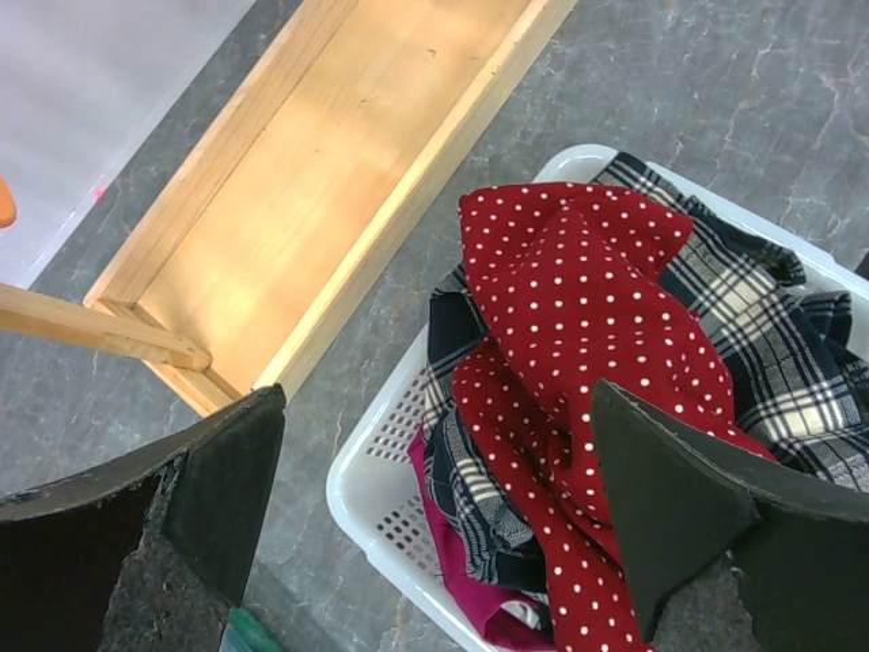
### How far to the side of the end effector does the magenta garment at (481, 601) lie? Measure in meters. Round it.
Should be 0.03 meters right.

### The magenta garment is how far from the camera? Measure in meters. Round it.
It's about 0.34 meters away.

